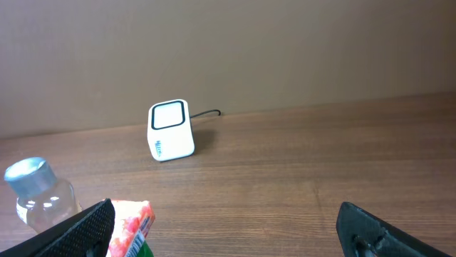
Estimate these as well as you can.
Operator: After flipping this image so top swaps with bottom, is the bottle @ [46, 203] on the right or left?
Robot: Left.
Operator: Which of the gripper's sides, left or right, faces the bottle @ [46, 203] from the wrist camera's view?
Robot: Left.
